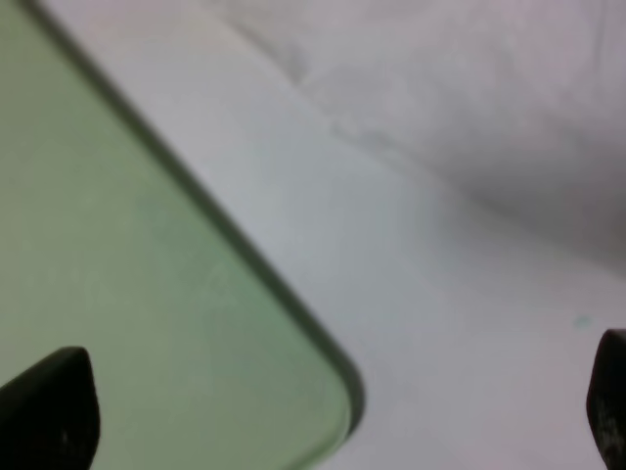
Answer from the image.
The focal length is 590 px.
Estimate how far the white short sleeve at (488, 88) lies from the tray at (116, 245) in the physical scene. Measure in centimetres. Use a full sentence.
A straight line from the tray at (116, 245) to the white short sleeve at (488, 88) would be 19.5cm long.
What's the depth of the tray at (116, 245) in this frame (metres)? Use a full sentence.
The camera is separated from the tray at (116, 245) by 0.303m.
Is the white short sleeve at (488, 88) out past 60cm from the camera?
no
